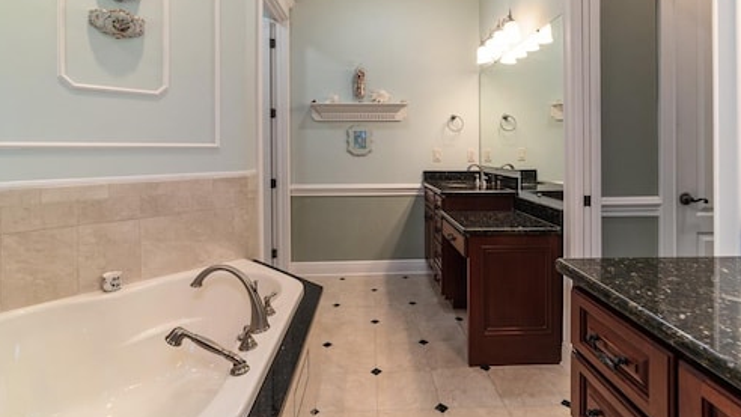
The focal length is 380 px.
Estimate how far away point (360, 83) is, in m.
3.533
